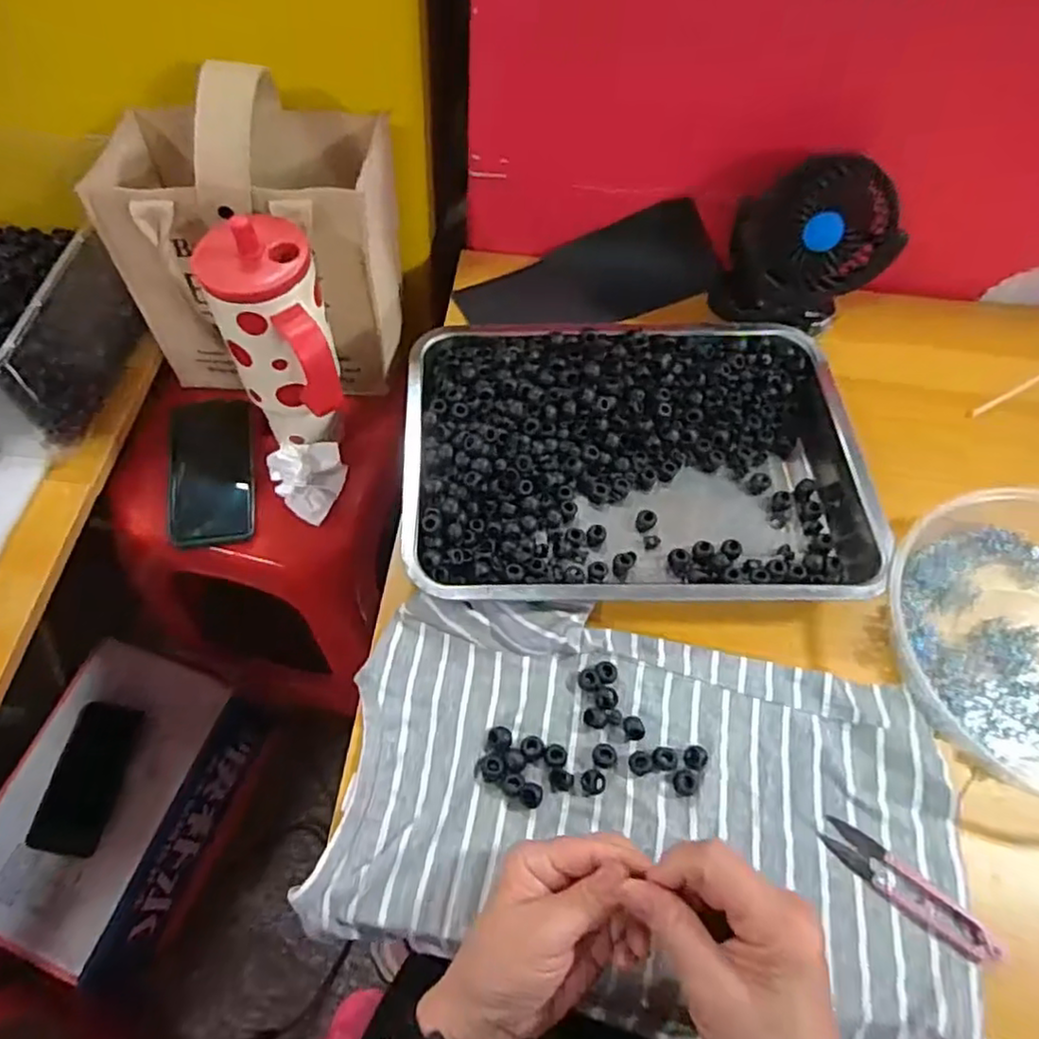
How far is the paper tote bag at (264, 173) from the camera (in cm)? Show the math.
Edge pixels: (237, 62), (237, 389)
Physical span ~ 29.8 cm
Span in pixels = 389 - 62 = 327 px
Focal length ~ 660 px
Distance = focal length * physical span / span in pixels = 660 * 29.8 / 327 = 60.1 cm
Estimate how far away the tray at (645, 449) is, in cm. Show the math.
Edge pixels: (398, 523), (886, 517)
Physical span ~ 38.5 cm
Span in pixels = sqrt((886 - 398)**2 + (523 - 517)**2) = 488 px
Distance = focal length * physical span / span in pixels = 660 * 38.5 / 488 = 52.1 cm
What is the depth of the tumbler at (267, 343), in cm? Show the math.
Edge pixels: (239, 214), (294, 444)
Physical span ~ 19.5 cm
Span in pixels = sqrt((294 - 239)**2 + (444 - 214)**2) = 236 px
Distance = focal length * physical span / span in pixels = 660 * 19.5 / 236 = 54.5 cm
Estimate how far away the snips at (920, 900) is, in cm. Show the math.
Edge pixels: (822, 830), (994, 961)
Physical span ~ 12.9 cm
Span in pixels = sqrt((994 - 822)**2 + (961 - 830)**2) = 216 px
Distance = focal length * physical span / span in pixels = 660 * 12.9 / 216 = 39.4 cm
